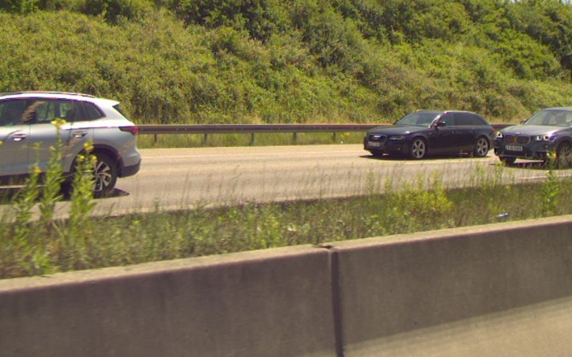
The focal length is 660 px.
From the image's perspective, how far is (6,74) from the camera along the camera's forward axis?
22822 millimetres

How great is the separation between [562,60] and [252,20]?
26.8m

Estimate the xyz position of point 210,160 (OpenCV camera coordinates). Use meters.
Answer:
(-1.92, -0.44, 16.68)

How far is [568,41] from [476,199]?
50482 mm

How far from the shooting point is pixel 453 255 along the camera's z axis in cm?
369

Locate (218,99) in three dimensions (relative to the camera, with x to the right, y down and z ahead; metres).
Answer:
(-2.91, -3.23, 27.84)

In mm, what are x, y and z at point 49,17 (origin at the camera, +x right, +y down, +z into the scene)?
(-10578, -6886, 28102)

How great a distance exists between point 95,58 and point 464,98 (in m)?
21.3

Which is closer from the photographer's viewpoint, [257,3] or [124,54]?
[124,54]

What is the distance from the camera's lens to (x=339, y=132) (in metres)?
27.7

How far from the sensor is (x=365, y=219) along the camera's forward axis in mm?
3881

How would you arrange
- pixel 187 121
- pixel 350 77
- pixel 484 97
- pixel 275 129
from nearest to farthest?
pixel 187 121, pixel 275 129, pixel 350 77, pixel 484 97

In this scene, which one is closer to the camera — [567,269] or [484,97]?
[567,269]

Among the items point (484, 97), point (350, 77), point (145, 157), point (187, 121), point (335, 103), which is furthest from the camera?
point (484, 97)

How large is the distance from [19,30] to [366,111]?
16644 mm

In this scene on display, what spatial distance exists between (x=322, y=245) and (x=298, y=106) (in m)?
26.9

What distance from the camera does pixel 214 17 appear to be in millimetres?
33331

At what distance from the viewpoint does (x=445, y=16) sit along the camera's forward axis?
44.6 meters

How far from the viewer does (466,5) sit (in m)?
47.9

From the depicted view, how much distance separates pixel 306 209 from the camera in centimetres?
502

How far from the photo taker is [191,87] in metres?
27.0

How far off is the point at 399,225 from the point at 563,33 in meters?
53.3
